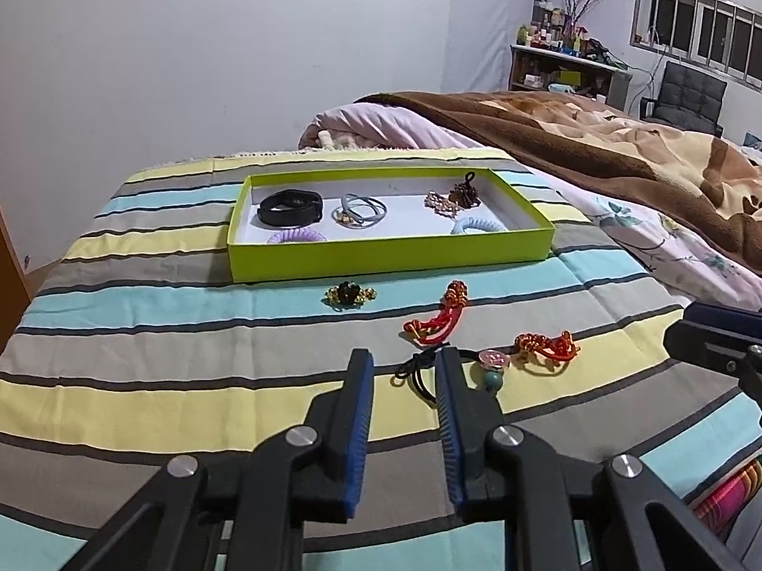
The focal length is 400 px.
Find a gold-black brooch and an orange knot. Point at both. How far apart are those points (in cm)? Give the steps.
Gold-black brooch: at (348, 294), depth ≈ 28.2 cm
Orange knot: at (546, 346), depth ≈ 24.5 cm
Difference in the image plane ≈ 13.7 cm
Depth difference = 28.2 - 24.5 = 3.7 cm
Total distance = √(difference in the image plane² + depth difference²) = √(13.7² + 3.7²) = 14.2 cm
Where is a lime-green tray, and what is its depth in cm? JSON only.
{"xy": [389, 252], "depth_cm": 30.5}
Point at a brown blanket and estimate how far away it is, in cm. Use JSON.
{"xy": [665, 175], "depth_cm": 73.2}
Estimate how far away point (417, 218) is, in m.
0.399
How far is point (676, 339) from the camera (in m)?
0.147
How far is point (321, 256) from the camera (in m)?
0.293
